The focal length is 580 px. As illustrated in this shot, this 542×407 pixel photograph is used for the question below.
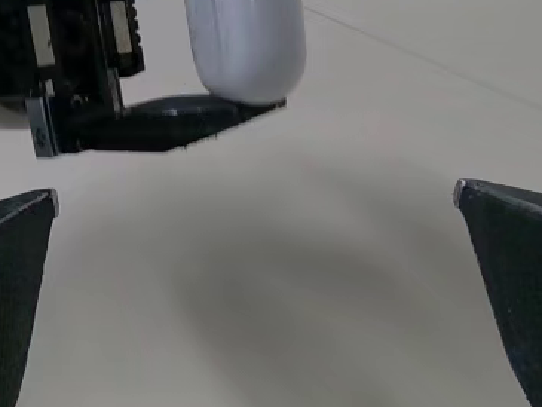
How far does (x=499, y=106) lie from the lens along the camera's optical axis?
1.004 feet

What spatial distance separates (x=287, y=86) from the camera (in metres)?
0.14

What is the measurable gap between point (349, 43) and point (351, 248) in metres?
0.18

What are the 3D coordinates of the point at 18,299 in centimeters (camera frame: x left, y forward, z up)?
(3.6, 8.1, -1.4)

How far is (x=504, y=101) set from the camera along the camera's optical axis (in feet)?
1.00

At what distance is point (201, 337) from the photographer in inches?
10.94

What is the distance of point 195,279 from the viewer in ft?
1.00

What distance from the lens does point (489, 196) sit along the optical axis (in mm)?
98

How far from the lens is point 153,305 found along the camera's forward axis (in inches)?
11.92

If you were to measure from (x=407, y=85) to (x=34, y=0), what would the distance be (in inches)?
9.48

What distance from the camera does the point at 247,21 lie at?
124 millimetres

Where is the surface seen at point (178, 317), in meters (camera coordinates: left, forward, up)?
(0.046, 0.292, -0.056)

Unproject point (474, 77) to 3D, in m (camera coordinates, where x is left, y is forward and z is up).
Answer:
(-0.112, 0.328, 0.070)

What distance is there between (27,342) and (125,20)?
135 millimetres

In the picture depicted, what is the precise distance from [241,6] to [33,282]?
7.1 cm

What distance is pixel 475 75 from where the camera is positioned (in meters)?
0.33

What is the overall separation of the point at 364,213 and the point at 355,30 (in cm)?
17.6
